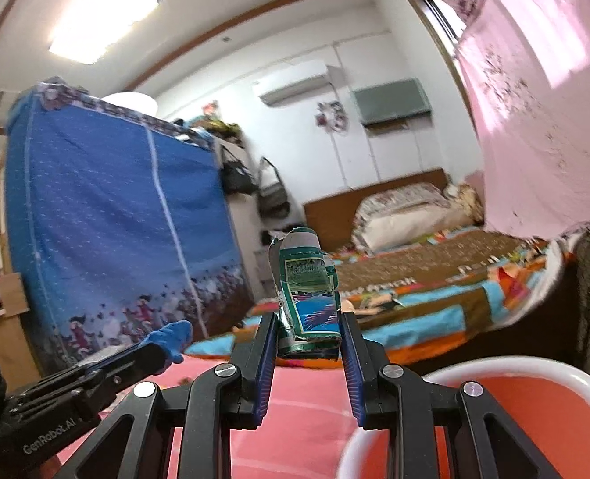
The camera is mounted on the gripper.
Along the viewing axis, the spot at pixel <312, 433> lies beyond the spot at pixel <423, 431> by 17.3 cm.
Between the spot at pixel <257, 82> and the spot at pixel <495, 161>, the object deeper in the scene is the spot at pixel <257, 82>.
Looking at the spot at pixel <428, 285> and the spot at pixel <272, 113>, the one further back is the spot at pixel <272, 113>.
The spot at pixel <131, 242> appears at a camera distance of 103.3 cm.
